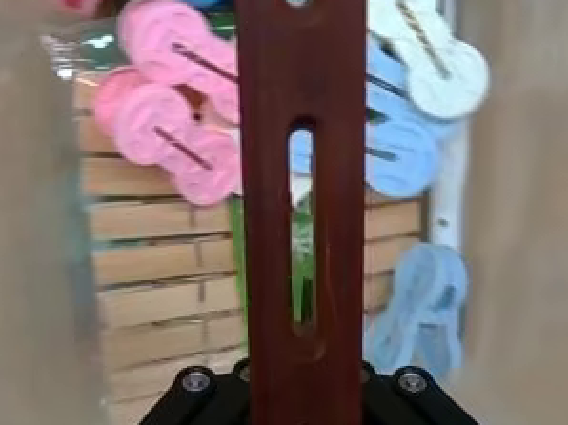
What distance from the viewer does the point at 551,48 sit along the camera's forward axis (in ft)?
0.992

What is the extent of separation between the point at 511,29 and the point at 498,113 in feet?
0.109

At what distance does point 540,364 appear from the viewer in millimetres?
347

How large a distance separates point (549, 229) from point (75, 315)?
0.205 m

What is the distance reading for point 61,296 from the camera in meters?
0.306

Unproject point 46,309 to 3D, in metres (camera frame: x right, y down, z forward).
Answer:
(-0.099, 0.041, 0.307)

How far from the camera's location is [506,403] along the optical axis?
13.81 inches

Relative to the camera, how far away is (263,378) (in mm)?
134

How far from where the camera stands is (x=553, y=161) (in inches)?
12.50

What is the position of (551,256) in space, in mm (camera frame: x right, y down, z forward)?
(116, 19, 331)

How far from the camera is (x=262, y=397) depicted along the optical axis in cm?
13.6

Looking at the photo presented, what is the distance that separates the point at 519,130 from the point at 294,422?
21.0 centimetres

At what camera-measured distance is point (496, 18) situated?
0.296 m

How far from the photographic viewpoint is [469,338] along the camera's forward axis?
13.30 inches

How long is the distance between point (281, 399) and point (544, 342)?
24.0 centimetres

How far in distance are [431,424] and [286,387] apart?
0.030 metres

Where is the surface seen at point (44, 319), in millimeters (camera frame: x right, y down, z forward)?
(-100, 45, 309)
